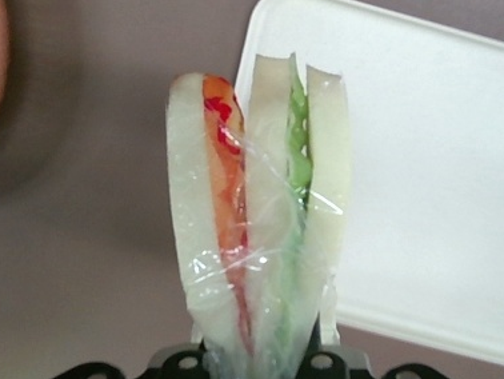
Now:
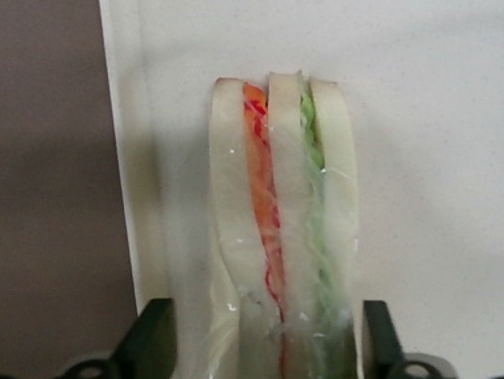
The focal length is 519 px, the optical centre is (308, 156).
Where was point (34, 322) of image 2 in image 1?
[155, 170]
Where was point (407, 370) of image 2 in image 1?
on the gripper
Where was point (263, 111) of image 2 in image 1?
[309, 105]
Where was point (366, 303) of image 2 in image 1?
on the gripper
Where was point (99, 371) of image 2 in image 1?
on the gripper
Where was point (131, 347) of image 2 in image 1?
on the gripper
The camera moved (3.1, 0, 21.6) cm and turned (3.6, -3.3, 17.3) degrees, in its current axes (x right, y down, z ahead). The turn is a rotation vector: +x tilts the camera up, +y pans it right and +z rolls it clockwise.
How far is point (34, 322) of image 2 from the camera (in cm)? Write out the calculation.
In image 1: (155, 170)
Lens distortion: small
Without the rotation = (155, 170) rotated by (-3.6, 3.3, -17.3) degrees = (201, 242)
Shift in x = 201 - 34 = 167 px
Pixels from centre = 201 - 308 = -107 px
Depth = (focal length × move right - pixels from centre × move ahead) / shift = (519 × 3.1 - (-107) × 21.6) / 167 = (1608.9 - (-2311.2)) / 167 = 3920.1 / 167 = 23.5 cm
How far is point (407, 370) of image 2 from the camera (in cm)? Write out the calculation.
In image 1: it moves with the camera, so can't triangulate
Depth ≈ 11.4 cm
